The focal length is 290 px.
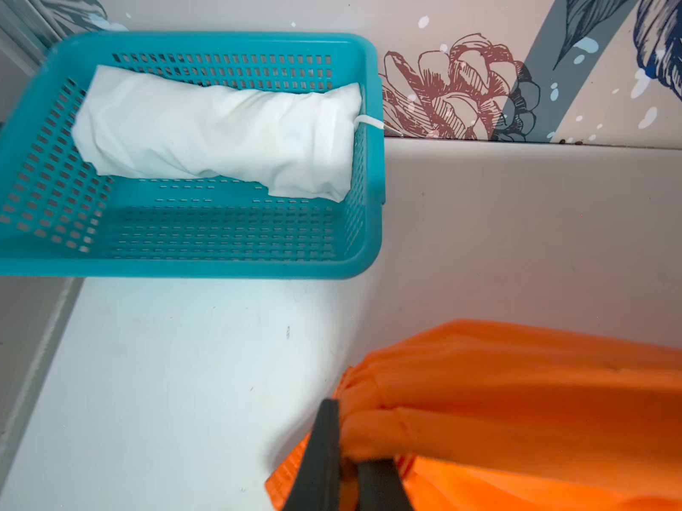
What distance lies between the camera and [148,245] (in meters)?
0.345

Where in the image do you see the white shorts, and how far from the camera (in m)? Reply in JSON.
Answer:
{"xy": [215, 136], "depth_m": 0.313}

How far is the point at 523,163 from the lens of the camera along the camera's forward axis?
0.367 meters

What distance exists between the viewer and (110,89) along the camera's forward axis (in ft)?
1.033

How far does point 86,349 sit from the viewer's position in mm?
313

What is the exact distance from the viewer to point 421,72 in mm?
339

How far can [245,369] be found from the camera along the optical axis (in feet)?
0.975

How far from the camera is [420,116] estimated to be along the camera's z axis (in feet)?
1.272

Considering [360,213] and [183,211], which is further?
[183,211]

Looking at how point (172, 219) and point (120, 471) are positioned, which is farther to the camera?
point (172, 219)

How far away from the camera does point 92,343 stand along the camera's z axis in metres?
0.315

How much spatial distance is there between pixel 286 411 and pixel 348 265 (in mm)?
158

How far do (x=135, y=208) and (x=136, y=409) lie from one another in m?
0.214

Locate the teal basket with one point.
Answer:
(171,266)

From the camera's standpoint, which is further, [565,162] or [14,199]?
[565,162]

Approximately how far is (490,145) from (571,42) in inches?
4.84

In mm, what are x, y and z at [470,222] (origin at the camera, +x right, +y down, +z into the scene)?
(159, -38, 341)

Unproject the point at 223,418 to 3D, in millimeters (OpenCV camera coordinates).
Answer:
(-112, 147, 283)

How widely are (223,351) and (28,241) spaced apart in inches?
8.01
